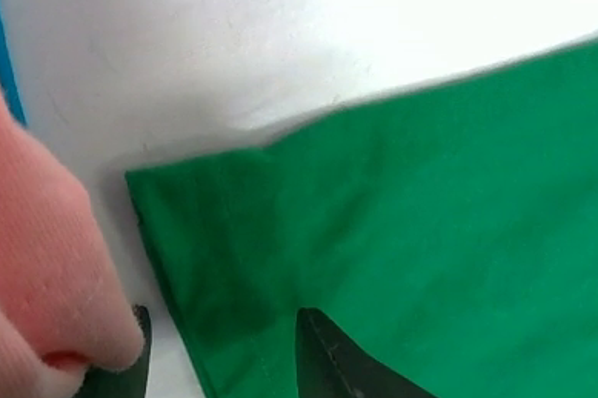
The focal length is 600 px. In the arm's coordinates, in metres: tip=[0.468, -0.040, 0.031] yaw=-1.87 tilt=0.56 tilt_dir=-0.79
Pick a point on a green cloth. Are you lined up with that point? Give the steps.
Green cloth: at (518, 231)
Going straight down, the gripper lands at: (218, 309)
Offset right in the image ≈ 0.085 m
Offset up in the image ≈ 0.015 m
Image right, in the arm's axes = (cos(yaw), sin(yaw)) = (cos(-1.87), sin(-1.87)) = (-0.295, -0.956)
Image up, in the arm's axes = (-sin(yaw), cos(yaw)) = (0.956, -0.295)
Move = offset right × image right + offset up × image up = 0.085 × (-0.295, -0.956) + 0.015 × (0.956, -0.295) = (-0.011, -0.086) m
Goal = tip + move = (0.468, -0.040) + (-0.011, -0.086) = (0.457, -0.126) m
Length of the move = √((-0.011)² + (-0.086)²) = 0.087 m
Lined up (within 0.02 m)? 0.087 ≥ 0.02, so no
